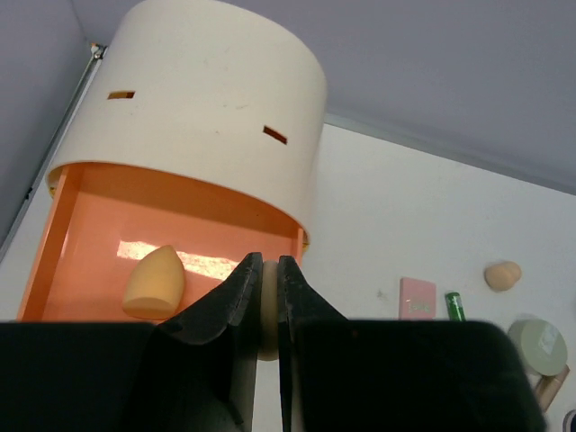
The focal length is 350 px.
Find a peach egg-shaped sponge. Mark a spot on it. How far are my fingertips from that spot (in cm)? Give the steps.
Where the fingertips would meet: at (271, 261), depth ≈ 14.9 cm
Peach egg-shaped sponge: at (155, 288), depth ≈ 24.1 cm
Forward = object depth − fingertip depth = 24.1 − 14.9 = 9.2 cm
Right of the fingertips ≈ -8.3 cm
Down from the fingertips ≈ 2.9 cm
Distance = √(forward² + right² + down²) = √(9.2² + (-8.3)² + 2.9²) = 12.7 cm
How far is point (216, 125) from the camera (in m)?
0.243
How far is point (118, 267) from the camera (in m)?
0.267
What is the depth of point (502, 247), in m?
0.564
